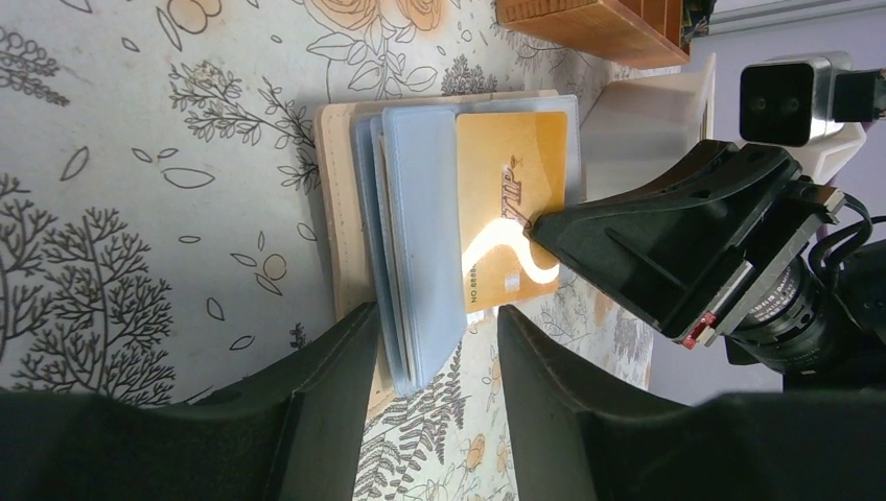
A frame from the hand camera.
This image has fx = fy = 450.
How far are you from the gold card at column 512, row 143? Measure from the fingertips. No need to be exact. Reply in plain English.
That's about 8 cm.
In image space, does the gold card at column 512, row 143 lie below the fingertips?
No.
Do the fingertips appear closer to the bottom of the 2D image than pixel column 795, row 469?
No.
